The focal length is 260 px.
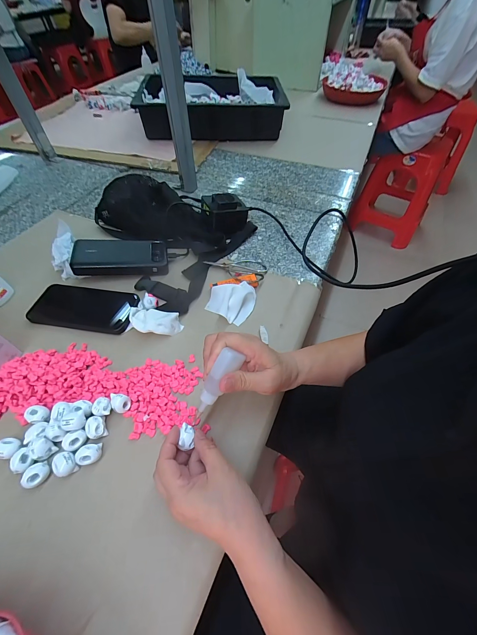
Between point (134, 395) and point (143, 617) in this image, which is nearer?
point (143, 617)

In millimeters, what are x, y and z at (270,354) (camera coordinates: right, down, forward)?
(34, 42, 279)

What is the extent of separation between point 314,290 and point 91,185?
25.47 inches

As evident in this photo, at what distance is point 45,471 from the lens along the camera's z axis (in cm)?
27.3

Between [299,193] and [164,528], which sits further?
[299,193]

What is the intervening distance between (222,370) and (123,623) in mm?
233

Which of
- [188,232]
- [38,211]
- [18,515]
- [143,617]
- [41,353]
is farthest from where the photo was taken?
[38,211]

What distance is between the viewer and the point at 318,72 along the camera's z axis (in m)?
1.269

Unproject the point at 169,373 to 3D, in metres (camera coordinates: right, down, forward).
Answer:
(-0.094, 0.079, 0.355)

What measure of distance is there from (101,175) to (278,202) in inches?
19.52

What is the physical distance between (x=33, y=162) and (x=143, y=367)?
2.722 feet

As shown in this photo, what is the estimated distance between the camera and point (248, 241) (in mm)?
552

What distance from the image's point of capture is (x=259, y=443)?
30.6 centimetres

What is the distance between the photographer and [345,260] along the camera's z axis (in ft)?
4.772

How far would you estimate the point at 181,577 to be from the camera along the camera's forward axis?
227 mm

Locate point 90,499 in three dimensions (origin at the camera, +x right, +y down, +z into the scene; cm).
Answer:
(-15.8, 19.6, 26.6)

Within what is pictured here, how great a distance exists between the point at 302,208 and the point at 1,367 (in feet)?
2.079

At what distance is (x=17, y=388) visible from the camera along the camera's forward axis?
330 mm

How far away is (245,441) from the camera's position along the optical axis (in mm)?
306

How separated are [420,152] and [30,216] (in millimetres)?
1850

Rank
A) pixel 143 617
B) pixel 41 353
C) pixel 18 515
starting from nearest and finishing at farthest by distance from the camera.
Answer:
1. pixel 143 617
2. pixel 18 515
3. pixel 41 353

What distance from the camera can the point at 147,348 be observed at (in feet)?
1.280

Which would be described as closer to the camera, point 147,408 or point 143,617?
point 143,617
